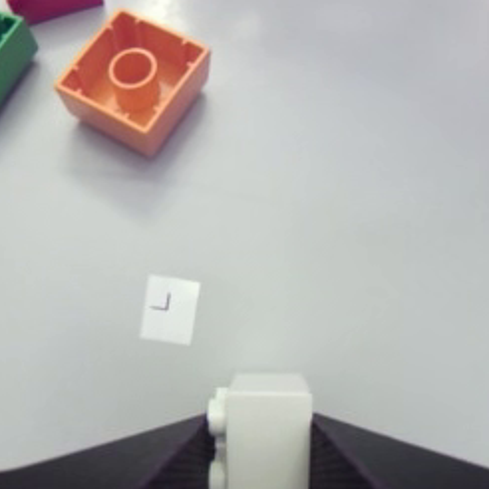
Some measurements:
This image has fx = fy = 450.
Question: Let me know the depth of the worktop seen at (436, 279). (Unit: mm)
Answer: Approximately 141 mm.

Question: To grasp the little white tag seen at (167, 309), what opening width is needed (mm)?
Answer: Somewhere near 15 mm.

Question: The white brick seen at (271, 434) or the orange brick seen at (134, 80), farther from camera?
Answer: It's the orange brick.

Question: Length of the straight line joining the worktop seen at (436, 279) and the little white tag seen at (167, 309) (mm)?
Answer: Straight line: 86 mm.

